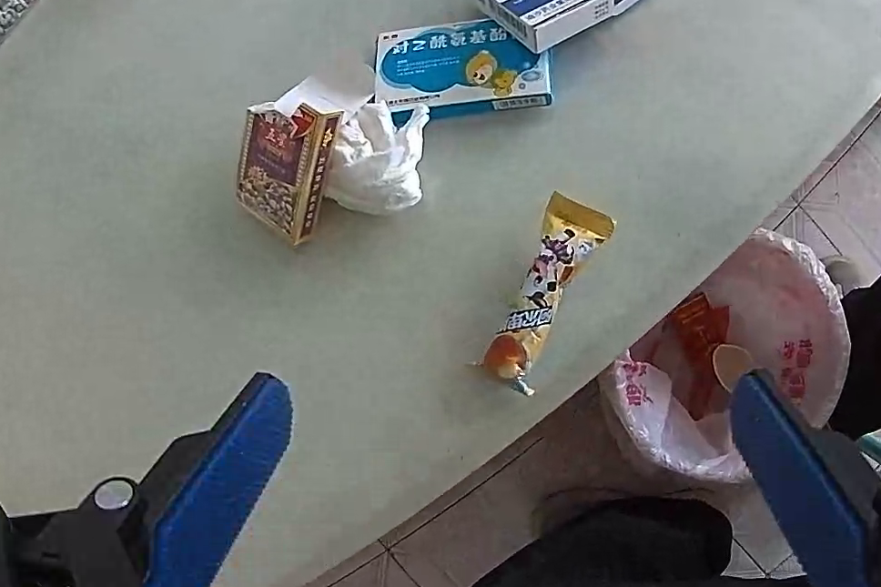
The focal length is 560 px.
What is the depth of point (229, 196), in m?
0.357
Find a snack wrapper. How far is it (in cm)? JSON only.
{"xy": [573, 228], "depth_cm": 30.6}
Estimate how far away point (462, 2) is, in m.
0.373
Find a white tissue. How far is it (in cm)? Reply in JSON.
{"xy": [371, 176], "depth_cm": 30.8}
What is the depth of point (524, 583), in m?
0.357
